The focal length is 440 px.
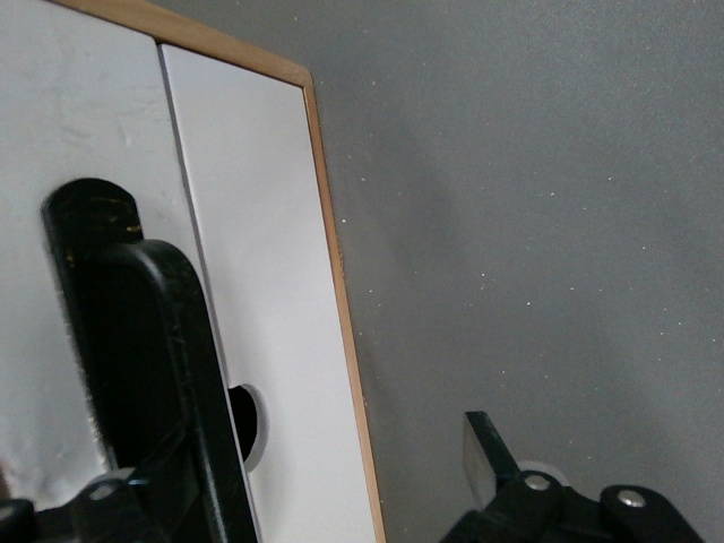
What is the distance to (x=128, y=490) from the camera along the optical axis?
10.6cm

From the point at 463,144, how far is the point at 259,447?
186 mm

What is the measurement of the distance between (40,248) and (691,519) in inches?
12.49

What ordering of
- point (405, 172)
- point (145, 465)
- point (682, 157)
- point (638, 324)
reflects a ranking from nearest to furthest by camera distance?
point (145, 465)
point (682, 157)
point (638, 324)
point (405, 172)

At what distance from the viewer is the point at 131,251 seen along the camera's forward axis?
129 mm

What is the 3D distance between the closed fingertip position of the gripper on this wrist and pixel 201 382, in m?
0.06

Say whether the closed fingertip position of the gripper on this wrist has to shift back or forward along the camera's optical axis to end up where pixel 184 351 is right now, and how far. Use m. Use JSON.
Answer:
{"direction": "back", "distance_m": 0.036}

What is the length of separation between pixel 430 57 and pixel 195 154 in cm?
14.0

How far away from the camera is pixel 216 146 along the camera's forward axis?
0.19 metres

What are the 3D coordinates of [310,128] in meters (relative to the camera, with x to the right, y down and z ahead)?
(-0.033, -0.089, 0.264)

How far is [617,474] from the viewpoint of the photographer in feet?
0.79

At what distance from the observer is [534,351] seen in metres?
0.25

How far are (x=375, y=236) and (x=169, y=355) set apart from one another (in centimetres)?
16.4

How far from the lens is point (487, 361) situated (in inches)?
10.22

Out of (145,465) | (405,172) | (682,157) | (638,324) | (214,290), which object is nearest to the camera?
(145,465)

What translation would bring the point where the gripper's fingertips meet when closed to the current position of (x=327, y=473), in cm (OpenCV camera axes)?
(-1.2, 5.2, 8.8)

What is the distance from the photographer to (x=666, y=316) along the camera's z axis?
0.22m

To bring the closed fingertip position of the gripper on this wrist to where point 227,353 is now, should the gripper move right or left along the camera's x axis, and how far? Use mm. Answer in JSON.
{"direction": "left", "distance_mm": 47}

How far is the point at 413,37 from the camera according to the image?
23.9 cm

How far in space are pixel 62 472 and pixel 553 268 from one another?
225mm

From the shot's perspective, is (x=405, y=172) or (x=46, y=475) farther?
(x=405, y=172)

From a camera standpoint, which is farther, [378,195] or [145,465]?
[378,195]

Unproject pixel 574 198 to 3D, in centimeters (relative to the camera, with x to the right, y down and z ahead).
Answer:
(10.7, -4.0, 22.3)

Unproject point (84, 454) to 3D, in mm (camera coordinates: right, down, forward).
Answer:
(-84, 53, 130)

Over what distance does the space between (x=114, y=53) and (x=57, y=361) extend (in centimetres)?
10.2

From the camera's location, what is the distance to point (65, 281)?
0.415ft

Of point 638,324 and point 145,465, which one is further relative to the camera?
point 638,324
